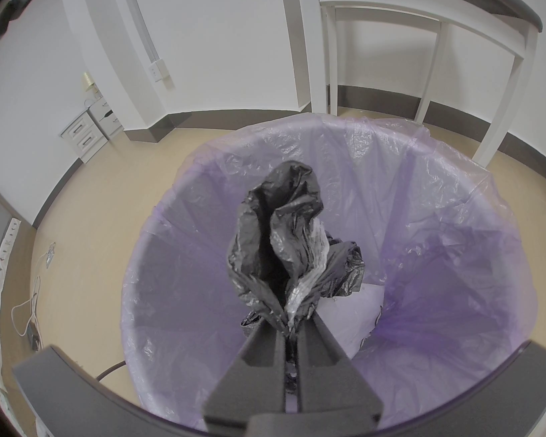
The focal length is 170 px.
I want to know how far the surface at (387, 167) is from the camera.
Options: 14.9cm | 10.5cm | 7.4cm
10.5cm
Roughly how much farther back than the surface at (150, 276) is the surface at (193, 275)?
Options: 2.7cm | 3.9cm
2.7cm
Work out whether the surface at (206, 188) or the surface at (224, 61) is the more distant one.
Options: the surface at (206, 188) | the surface at (224, 61)
the surface at (224, 61)
Find the depth of the surface at (251, 154).
Options: 6.7cm | 27.4cm | 55.5cm | 13.6cm
13.6cm
How far is the surface at (387, 167) located from the surface at (224, 61)?
Options: 59.7cm | 122.0cm | 41.8cm | 85.4cm
59.7cm
For this image, determine the depth of the surface at (434, 201).
Options: 8.2cm | 4.6cm
8.2cm
Give the 3D distance separating the surface at (206, 188) and the surface at (251, 154).
Options: 2.8cm | 4.5cm | 1.7cm | 7.4cm
4.5cm
